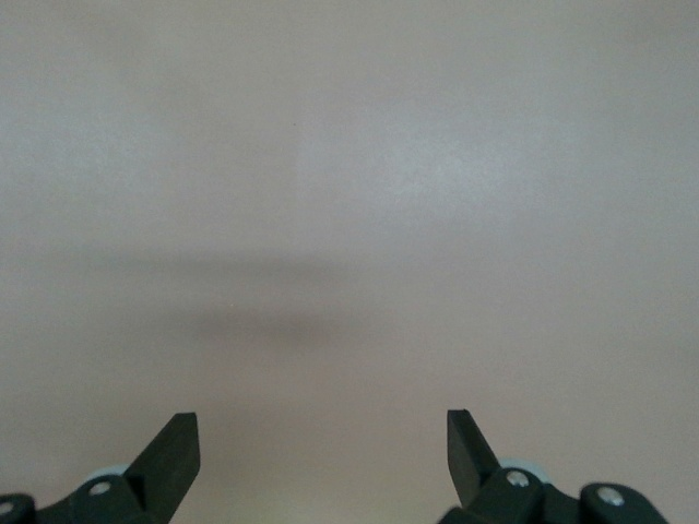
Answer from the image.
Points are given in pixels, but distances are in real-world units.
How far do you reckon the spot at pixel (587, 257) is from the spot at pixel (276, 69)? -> 511 millimetres
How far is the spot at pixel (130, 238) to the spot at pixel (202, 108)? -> 218 millimetres
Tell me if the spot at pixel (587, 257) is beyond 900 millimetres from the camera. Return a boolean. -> false
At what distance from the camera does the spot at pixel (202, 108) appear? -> 593 millimetres
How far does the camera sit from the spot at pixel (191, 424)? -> 156 millimetres
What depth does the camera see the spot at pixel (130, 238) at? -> 622 millimetres
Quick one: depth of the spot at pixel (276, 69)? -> 582 millimetres
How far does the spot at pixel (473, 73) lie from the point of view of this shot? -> 572 millimetres
